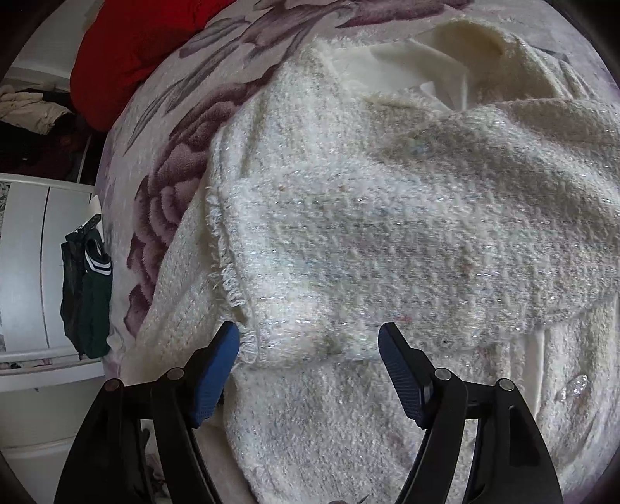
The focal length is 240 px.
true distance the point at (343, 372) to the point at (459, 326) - 4 inches
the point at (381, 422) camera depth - 6 inches
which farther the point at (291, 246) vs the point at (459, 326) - the point at (291, 246)
